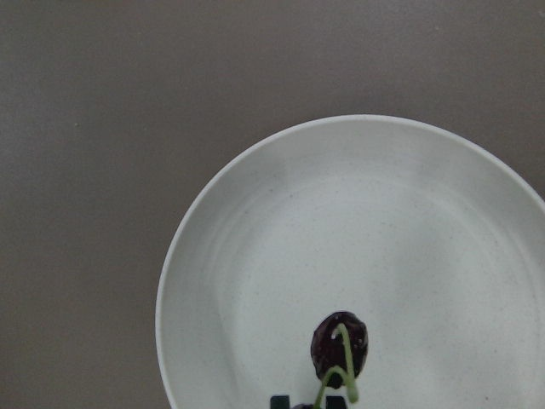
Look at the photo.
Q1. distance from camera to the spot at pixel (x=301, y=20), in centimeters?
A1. 22.9 cm, roughly.

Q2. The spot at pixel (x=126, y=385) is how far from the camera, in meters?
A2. That's 0.230 m.

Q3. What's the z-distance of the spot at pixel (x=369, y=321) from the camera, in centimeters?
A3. Close to 20.1 cm.

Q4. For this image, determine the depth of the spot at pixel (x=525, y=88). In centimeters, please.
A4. Around 20.2 cm.

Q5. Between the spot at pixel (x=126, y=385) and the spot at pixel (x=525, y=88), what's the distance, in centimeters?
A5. roughly 27.4 cm

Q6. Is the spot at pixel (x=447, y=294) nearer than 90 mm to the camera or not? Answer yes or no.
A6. no

